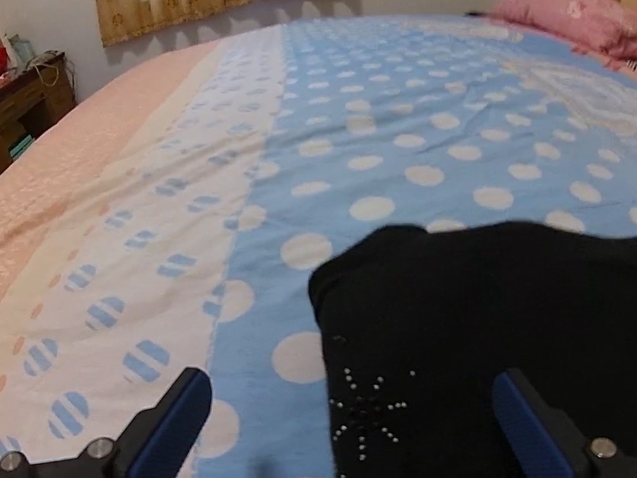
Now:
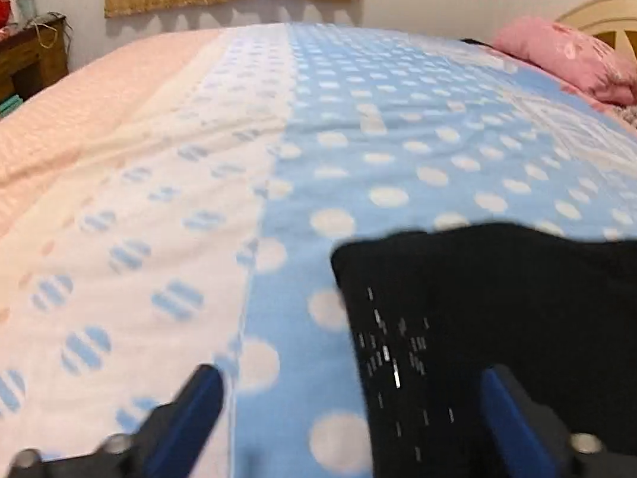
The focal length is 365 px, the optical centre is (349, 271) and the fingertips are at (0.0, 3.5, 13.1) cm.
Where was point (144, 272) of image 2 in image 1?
[118, 330]
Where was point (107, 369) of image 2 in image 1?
[85, 434]
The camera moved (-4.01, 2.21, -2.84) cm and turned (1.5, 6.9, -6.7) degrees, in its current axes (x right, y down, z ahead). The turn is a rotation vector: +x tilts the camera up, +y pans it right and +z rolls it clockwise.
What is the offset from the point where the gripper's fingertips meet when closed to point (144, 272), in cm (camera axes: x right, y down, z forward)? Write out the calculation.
In image 1: (118, 330)
Lens distortion: too large to triangulate
Depth by eye ≈ 19.5 cm
Right of the camera ≈ -12.4 cm
Down from the camera ≈ 0.1 cm
From the fingertips = (right, down, depth) - fingertips = (-12.4, 0.1, 19.5) - (0.0, 3.5, 13.1) = (-12.4, -3.4, 6.4) cm
Between the fingers? no
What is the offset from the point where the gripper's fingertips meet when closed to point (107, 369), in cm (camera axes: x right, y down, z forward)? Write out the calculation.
In image 1: (85, 434)
Lens distortion: too large to triangulate
Depth by eye ≈ 14.5 cm
Right of the camera ≈ -11.9 cm
Down from the camera ≈ 4.8 cm
From the fingertips = (right, down, depth) - fingertips = (-11.9, 4.8, 14.5) - (0.0, 3.5, 13.1) = (-11.9, 1.3, 1.4) cm
Between the fingers? no
